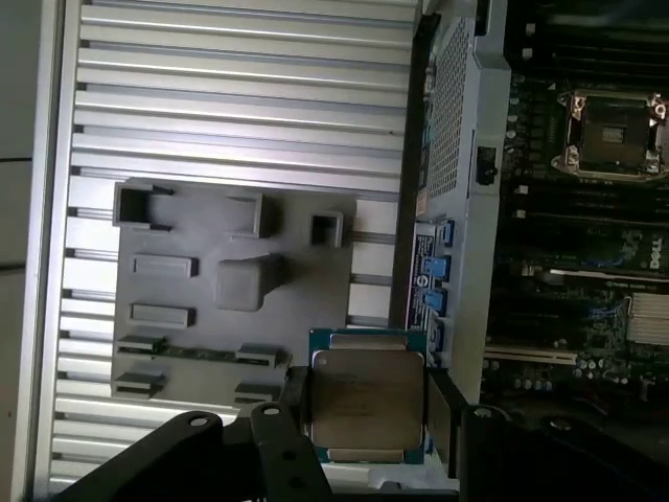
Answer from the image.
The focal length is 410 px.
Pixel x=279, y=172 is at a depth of 39 cm.
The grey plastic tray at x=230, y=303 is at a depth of 25 cm.
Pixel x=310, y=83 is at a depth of 38 cm.
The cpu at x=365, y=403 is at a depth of 16 cm.
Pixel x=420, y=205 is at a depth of 35 cm.
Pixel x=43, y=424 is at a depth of 40 cm.
